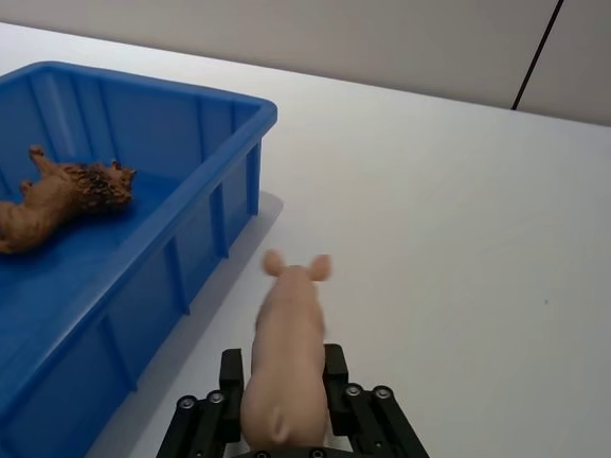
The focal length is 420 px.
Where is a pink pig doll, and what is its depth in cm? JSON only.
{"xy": [289, 350], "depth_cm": 15.4}
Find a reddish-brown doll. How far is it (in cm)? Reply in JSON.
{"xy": [45, 203], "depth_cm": 25.2}
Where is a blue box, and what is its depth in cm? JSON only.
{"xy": [203, 200], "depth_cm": 20.5}
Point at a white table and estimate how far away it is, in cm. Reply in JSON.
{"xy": [442, 211], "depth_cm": 31.2}
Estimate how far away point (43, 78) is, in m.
0.287
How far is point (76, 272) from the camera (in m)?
0.247
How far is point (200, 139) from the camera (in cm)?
28.1
